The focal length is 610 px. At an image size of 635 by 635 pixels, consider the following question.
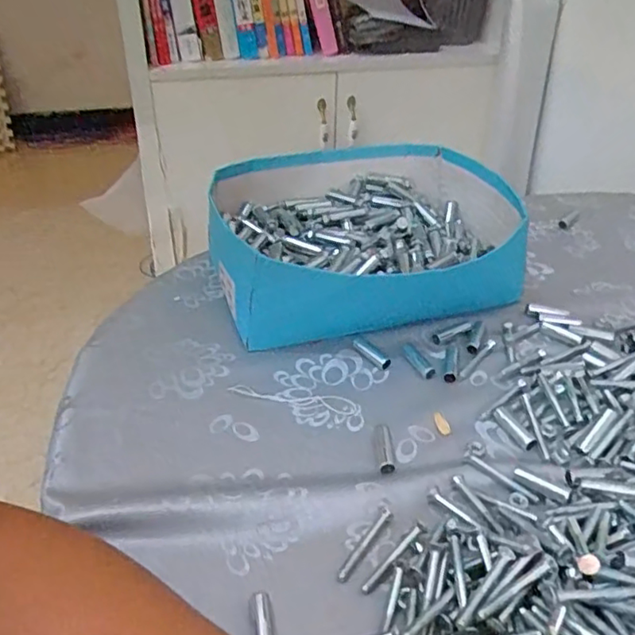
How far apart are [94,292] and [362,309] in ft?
4.507

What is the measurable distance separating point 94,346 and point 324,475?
25.0 cm

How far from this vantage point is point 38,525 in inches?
12.53

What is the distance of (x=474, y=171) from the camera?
70.3 cm

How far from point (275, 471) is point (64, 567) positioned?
0.537 ft

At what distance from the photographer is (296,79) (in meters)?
1.165

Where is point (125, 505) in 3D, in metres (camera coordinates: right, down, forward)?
(-0.125, 0.122, 0.403)

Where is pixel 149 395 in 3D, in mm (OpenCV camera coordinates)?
(-137, 63, 502)

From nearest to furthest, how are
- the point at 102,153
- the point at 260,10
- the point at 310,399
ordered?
the point at 310,399 < the point at 260,10 < the point at 102,153

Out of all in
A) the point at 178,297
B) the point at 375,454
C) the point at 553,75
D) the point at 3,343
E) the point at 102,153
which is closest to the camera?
the point at 375,454

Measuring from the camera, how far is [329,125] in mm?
1284

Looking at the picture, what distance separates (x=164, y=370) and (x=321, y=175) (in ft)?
0.955

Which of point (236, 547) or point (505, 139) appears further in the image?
point (505, 139)

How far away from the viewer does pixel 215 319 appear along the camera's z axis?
0.579 metres

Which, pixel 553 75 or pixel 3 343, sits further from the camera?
pixel 3 343

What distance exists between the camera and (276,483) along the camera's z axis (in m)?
0.424

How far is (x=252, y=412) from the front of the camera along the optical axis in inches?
19.09

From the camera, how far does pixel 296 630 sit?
0.348 meters

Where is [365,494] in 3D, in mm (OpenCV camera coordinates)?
(32, 120, 418)

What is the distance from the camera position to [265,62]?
3.765 feet

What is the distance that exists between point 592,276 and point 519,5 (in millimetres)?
814

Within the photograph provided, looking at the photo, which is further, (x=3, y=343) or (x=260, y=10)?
(x=3, y=343)

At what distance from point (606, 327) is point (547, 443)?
0.169m
